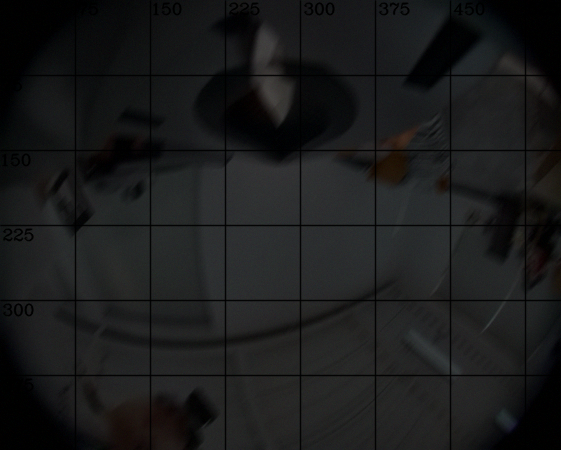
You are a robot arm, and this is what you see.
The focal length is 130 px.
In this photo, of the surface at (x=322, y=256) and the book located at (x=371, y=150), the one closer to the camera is the book located at (x=371, y=150).
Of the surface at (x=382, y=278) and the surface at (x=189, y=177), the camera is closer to the surface at (x=189, y=177).
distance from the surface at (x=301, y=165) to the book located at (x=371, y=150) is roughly 0.510 m
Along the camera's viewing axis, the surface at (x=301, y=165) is 0.909 m out.
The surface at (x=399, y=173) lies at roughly 1.016 m from the camera.
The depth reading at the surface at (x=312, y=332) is 1.678 m.
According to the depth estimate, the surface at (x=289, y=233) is 1.090 m from the camera.
